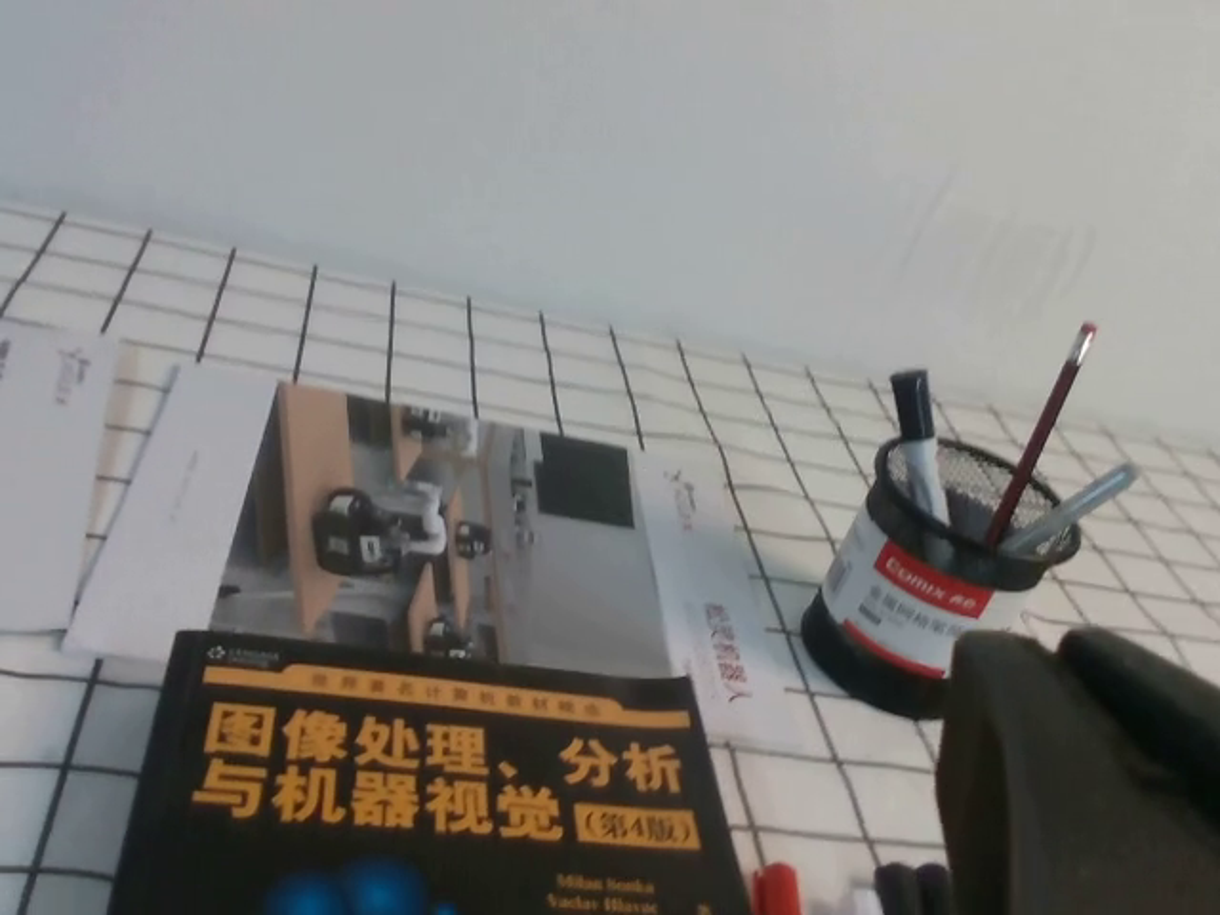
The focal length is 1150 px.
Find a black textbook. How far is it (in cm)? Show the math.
Pixel: (325, 780)
Edges: (142, 773), (713, 773)
Size in pixels = 713 - 142 = 571 px
Real size ~ 17.6 cm
Distance from the camera = focal length * real size / size in pixels = 1150 * 17.6 / 571 = 35.4 cm
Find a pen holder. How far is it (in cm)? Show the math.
Pixel: (912, 582)
Edges: (831, 675), (1008, 463)
Size in pixels = sqrt((1008 - 831)**2 + (675 - 463)**2) = 276 px
Real size ~ 11.6 cm
Distance from the camera = focal length * real size / size in pixels = 1150 * 11.6 / 276 = 48.3 cm
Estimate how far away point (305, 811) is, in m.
0.331
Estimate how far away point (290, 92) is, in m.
0.603
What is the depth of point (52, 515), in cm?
44.0
